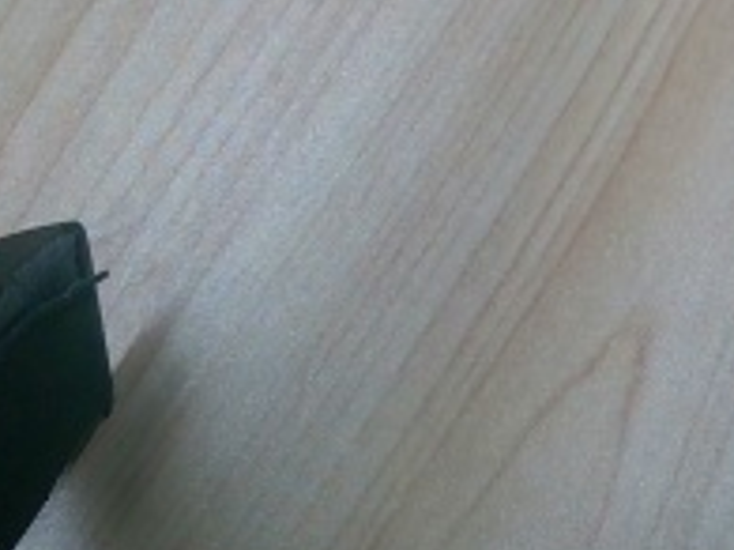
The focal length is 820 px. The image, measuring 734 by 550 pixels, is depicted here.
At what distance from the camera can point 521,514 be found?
0.091 metres

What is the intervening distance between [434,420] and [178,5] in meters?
0.070

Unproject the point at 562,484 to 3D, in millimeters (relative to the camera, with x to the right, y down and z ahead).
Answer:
(22, 24, 92)

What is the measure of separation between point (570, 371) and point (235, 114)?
5.6 cm

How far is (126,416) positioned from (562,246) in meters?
0.057

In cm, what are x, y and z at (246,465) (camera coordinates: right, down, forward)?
(-1.4, 2.2, 9.5)

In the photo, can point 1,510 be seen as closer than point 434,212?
Yes

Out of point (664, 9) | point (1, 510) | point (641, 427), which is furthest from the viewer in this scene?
point (664, 9)

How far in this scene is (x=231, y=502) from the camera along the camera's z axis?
0.308ft

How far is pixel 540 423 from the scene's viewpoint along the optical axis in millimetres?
94

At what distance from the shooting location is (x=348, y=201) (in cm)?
10.7

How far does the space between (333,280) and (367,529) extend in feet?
0.099

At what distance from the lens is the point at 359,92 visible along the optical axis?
113mm

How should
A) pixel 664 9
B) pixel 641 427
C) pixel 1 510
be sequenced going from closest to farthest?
pixel 1 510 < pixel 641 427 < pixel 664 9

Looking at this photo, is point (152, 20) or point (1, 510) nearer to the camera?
point (1, 510)

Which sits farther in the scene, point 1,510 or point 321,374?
point 321,374

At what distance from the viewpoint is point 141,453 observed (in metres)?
0.097

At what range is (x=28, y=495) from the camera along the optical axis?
7.5 cm

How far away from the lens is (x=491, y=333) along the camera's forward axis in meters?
0.099

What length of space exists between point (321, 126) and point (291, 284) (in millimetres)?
23

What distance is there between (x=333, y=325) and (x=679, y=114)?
0.180 feet

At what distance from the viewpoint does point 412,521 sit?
0.300 feet

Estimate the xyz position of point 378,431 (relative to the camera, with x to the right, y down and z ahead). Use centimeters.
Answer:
(0.2, 1.8, 9.6)
